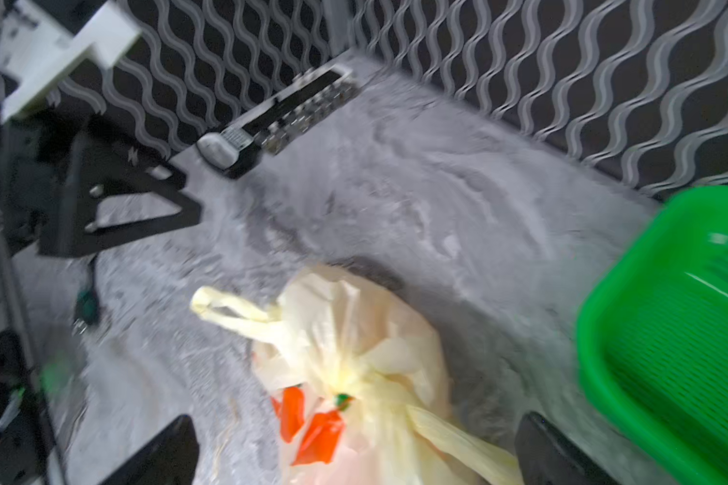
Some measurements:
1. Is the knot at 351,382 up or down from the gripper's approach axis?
down
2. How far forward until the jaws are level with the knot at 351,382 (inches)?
3.1 inches
